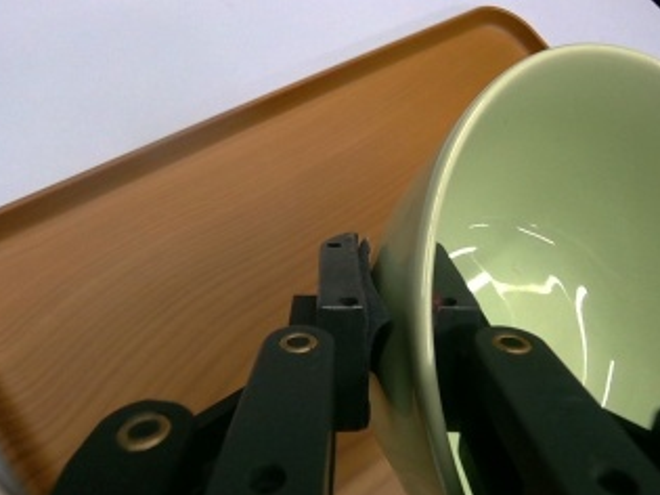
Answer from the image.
What's the distance to the thin ceramic located at column 413, row 313 from the camera position?
Answer: roughly 7.8 cm
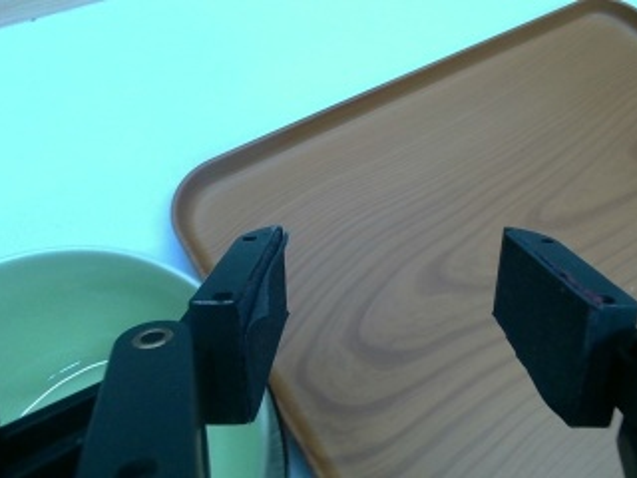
What's the distance to the bowl located at column 26, row 329 from the camera position?
Answer: roughly 15.9 cm
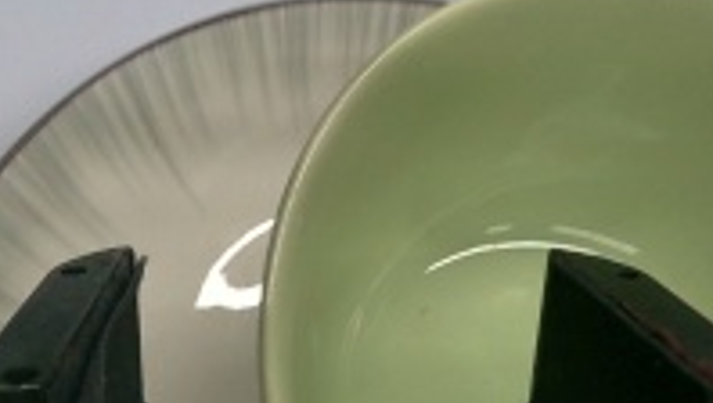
What's the distance to the plate located at column 120, row 142 from the camera position?
Answer: roughly 15.6 cm
